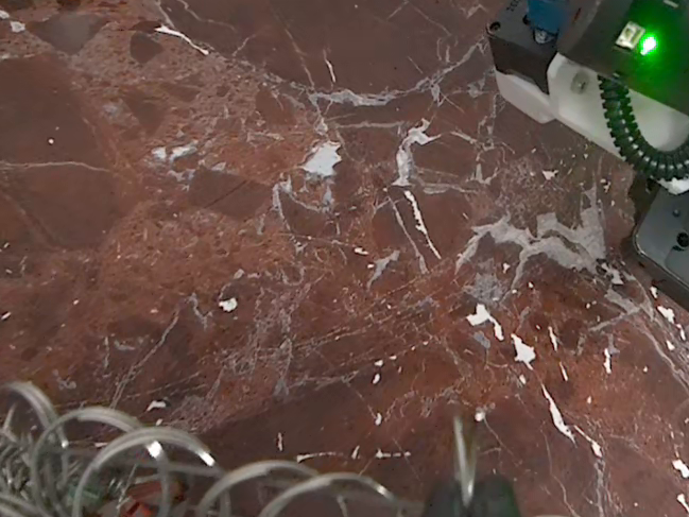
- range to the spot at (373, 346): 311 mm
- viewer distance to the spot at (495, 389): 312 mm
- distance from the spot at (495, 389) to the spot at (99, 221): 175 mm
- Euclidean the spot at (373, 346)–the spot at (179, 105): 138 mm
- the spot at (196, 10) to the spot at (99, 221) depth separation: 55 mm
- range to the spot at (179, 105): 344 mm
- distance from camera to the spot at (317, 225): 330 mm
